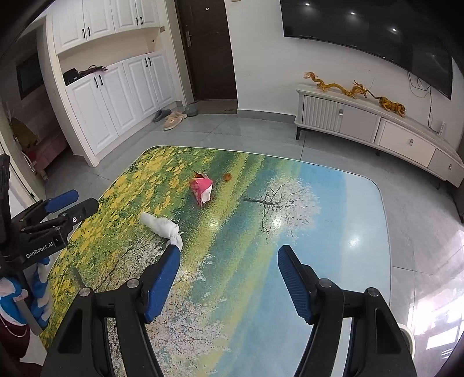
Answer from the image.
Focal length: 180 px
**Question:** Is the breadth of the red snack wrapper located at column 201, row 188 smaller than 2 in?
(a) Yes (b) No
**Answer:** (a) Yes

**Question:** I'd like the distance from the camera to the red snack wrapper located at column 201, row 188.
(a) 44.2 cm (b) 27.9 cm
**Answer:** (b) 27.9 cm

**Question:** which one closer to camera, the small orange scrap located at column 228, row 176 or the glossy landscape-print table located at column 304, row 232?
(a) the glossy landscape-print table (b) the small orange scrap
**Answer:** (a) the glossy landscape-print table

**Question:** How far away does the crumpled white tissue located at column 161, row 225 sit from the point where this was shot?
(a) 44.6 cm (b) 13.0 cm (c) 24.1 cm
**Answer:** (c) 24.1 cm

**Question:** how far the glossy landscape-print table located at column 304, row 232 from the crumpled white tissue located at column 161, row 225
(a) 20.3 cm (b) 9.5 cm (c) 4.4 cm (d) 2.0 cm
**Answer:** (a) 20.3 cm

